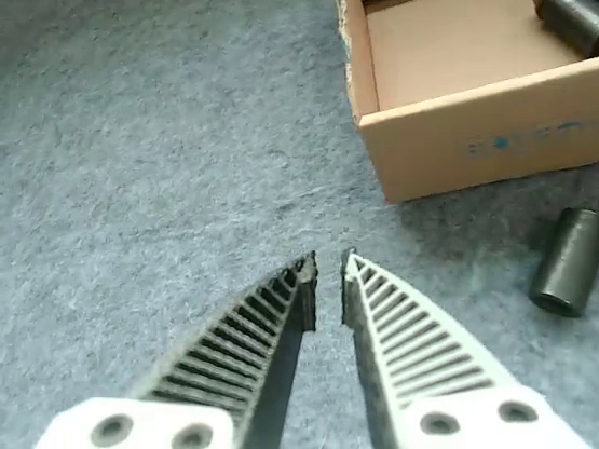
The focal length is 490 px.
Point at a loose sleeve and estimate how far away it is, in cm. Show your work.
Location: (571, 260)
Edges: (551, 312), (591, 209)
Size in the image = √((591 - 551)² + (312 - 209)²) = 110 px
Physical size ≈ 3.8 cm
Depth = focal length × physical size / size in the image = 490 × 3.8 / 110 = 16.9 cm
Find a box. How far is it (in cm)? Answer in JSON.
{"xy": [507, 137], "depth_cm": 16.9}
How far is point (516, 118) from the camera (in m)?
0.16
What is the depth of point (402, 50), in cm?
25.1
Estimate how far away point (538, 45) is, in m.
0.23
